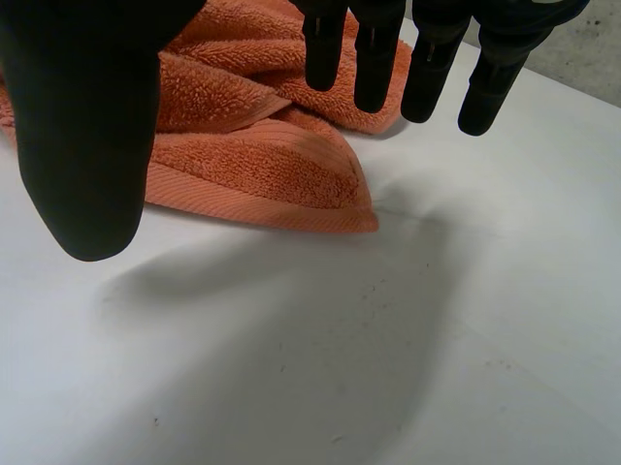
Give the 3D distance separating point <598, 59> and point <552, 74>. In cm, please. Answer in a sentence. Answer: A straight line from point <598, 59> to point <552, 74> would be 5 cm long.
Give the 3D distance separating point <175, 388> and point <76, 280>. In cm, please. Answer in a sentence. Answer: A straight line from point <175, 388> to point <76, 280> would be 6 cm long.
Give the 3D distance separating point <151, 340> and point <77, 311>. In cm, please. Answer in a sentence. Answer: A straight line from point <151, 340> to point <77, 311> would be 3 cm long.
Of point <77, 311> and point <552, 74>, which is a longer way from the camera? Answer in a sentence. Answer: Seen from the camera, of point <77, 311> and point <552, 74> the further one is point <552, 74>.
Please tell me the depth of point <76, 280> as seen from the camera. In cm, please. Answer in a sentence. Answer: The range from the camera to point <76, 280> is 14 cm.
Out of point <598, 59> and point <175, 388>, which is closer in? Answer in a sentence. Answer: Of point <598, 59> and point <175, 388>, the lower depth value goes to point <175, 388>.
